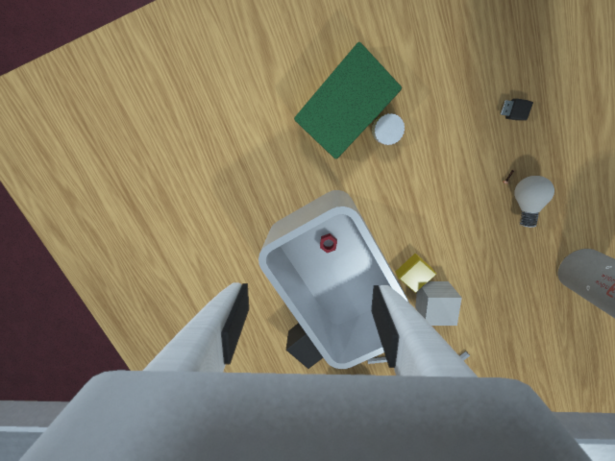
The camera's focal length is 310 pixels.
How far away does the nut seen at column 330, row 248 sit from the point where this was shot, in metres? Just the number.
0.373
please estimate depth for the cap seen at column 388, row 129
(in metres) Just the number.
0.319
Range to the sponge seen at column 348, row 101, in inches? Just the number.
11.8
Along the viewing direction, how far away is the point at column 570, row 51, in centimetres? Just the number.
30.8
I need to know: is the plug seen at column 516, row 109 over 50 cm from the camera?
no
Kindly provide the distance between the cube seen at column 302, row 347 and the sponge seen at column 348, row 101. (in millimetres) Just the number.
284
